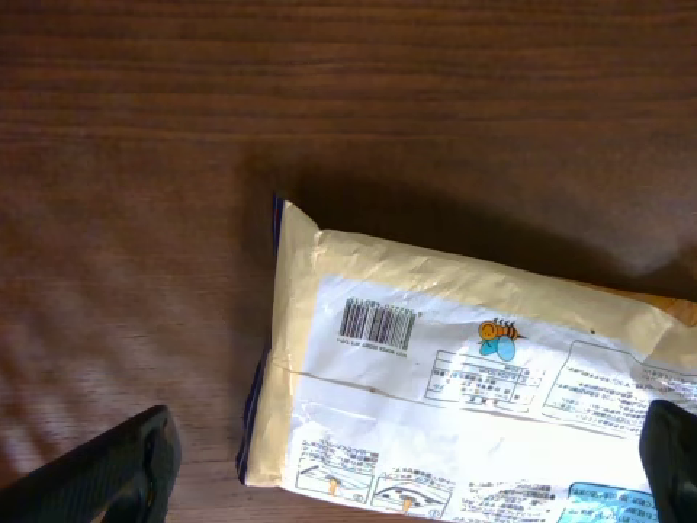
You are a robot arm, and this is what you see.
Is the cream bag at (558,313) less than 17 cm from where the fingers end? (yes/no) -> yes
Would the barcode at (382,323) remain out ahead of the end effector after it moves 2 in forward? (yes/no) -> yes
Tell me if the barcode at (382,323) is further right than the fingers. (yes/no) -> no
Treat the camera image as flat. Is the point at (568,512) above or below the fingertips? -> below
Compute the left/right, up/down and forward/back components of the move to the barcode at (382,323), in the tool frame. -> left by 1.1 cm, then down by 2.0 cm, then forward by 6.9 cm
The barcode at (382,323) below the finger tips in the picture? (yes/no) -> no
